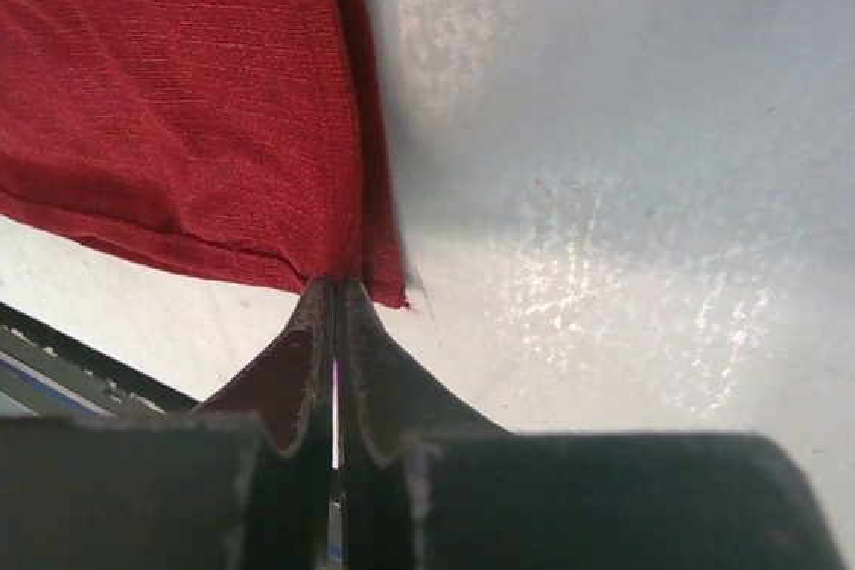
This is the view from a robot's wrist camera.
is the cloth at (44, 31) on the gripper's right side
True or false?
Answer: False.
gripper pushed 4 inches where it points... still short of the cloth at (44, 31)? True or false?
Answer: False.
